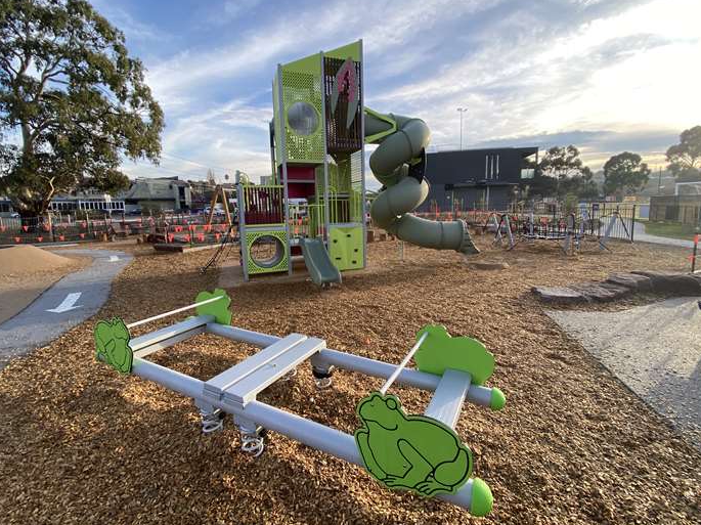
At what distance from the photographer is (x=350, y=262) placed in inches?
342

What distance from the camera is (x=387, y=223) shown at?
9.10 metres

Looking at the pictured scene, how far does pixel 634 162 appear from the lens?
60556 millimetres

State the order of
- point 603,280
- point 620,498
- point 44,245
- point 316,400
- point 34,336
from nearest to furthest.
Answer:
point 620,498 < point 316,400 < point 34,336 < point 603,280 < point 44,245

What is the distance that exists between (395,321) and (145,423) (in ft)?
11.1

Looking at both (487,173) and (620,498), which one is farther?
(487,173)

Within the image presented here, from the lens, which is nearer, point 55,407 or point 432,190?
point 55,407

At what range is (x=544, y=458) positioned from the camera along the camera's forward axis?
94.1 inches

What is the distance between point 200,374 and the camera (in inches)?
142

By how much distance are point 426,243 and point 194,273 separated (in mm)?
6452

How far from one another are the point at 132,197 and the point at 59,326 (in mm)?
69661

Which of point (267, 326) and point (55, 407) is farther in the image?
point (267, 326)

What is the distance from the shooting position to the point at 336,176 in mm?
9611

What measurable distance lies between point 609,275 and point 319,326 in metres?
6.72

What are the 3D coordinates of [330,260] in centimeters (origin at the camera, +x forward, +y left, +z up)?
(800, 48, 7)

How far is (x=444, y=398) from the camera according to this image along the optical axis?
2.08 m

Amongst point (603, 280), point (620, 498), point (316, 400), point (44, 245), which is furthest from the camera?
point (44, 245)

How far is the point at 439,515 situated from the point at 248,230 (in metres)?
7.06

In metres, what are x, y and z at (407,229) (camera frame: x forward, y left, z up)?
(9.09, -1.57, 0.92)

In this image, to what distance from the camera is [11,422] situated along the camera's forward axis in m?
2.90

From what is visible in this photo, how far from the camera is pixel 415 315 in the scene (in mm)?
5447

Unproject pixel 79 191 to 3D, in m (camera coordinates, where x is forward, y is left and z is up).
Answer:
(22.98, 18.57, 4.91)

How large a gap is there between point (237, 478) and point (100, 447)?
1153 millimetres
